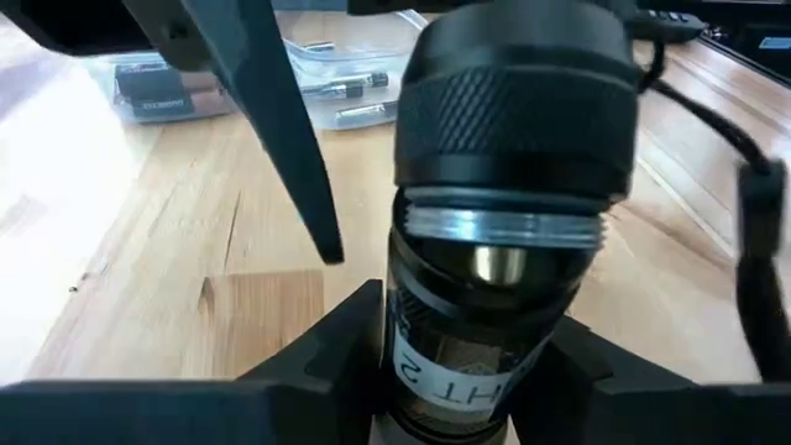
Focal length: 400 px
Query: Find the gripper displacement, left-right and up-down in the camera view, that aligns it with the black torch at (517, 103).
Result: Right by 0.3 centimetres; up by 5.3 centimetres
